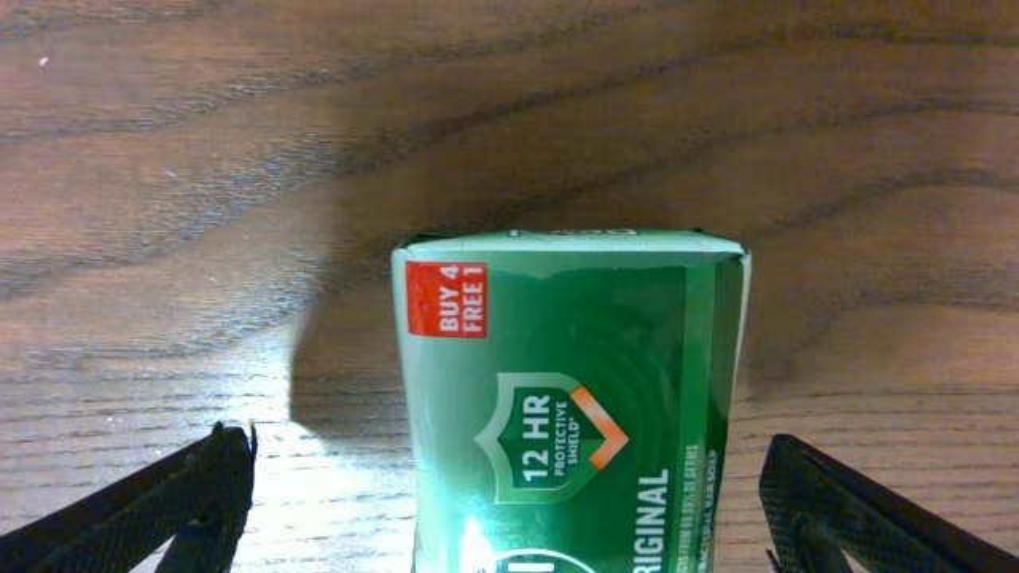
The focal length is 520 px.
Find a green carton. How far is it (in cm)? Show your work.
Position in the image: (570, 327)
Opposite edges: (408, 401), (730, 401)
Size in the image = 730 - 408 = 322 px
True size ≈ 4.9 cm
Depth = focal length * true size / size in the image = 520 * 4.9 / 322 = 7.9 cm
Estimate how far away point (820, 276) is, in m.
0.103
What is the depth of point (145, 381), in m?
0.106
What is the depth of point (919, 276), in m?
0.104
